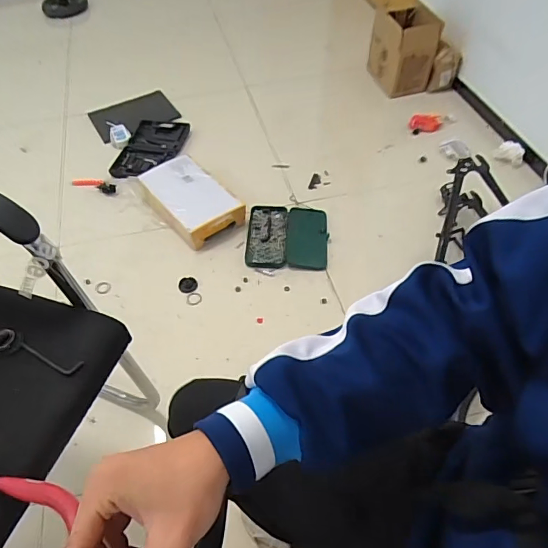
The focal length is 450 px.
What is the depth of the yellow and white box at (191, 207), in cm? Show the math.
Opposite edges: (156, 167), (222, 230)
True span: about 29.9 cm
Apparent span = sqrt((222 - 156)^2 + (230 - 167)^2) = 91 px
Depth = focal length * true span / apparent span = 450 * 29.9 / 91 = 147.9 cm
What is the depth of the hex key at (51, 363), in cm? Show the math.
Opposite edges: (19, 346), (83, 366)
True span: about 9.7 cm
Apparent span = sqrt((83 - 19)^2 + (366 - 346)^2) = 67 px
Depth = focal length * true span / apparent span = 450 * 9.7 / 67 = 65.1 cm
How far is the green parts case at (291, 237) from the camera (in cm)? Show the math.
Opposite edges: (246, 237), (328, 237)
True span: about 25.5 cm
Apparent span = 328 - 246 = 82 px
Depth = focal length * true span / apparent span = 450 * 25.5 / 82 = 139.9 cm
